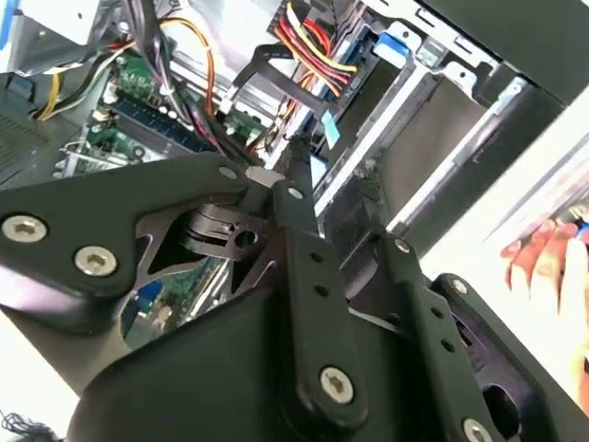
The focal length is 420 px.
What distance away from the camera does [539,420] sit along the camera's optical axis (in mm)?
84

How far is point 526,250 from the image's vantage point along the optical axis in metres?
0.425

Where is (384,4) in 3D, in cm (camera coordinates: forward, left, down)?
(18.4, -4.0, -9.7)

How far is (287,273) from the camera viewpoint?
8.5cm

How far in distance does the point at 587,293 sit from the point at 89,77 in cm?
49.1

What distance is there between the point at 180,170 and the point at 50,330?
1.85 inches

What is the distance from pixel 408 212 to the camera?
0.787 feet

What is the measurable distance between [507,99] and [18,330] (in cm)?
21.6

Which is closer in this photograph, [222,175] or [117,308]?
[117,308]

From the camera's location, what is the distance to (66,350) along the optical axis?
6.4 cm

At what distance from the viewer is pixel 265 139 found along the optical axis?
1.082 ft

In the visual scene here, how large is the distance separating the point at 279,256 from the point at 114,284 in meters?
0.036

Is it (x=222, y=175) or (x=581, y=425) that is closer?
(x=581, y=425)

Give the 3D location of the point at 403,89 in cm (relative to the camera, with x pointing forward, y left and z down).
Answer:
(21.7, -5.7, -6.9)

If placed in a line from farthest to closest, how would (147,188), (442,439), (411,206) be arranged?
(411,206) → (147,188) → (442,439)

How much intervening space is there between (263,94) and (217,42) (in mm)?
59

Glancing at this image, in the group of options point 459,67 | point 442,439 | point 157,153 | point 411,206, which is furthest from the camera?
point 157,153

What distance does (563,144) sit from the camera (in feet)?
1.254

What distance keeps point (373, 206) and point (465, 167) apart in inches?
4.09

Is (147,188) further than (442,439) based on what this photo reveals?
Yes

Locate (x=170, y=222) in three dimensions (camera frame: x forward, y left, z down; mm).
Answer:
(94, 28, 0)

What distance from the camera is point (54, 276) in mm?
62

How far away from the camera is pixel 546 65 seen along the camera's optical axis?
188mm
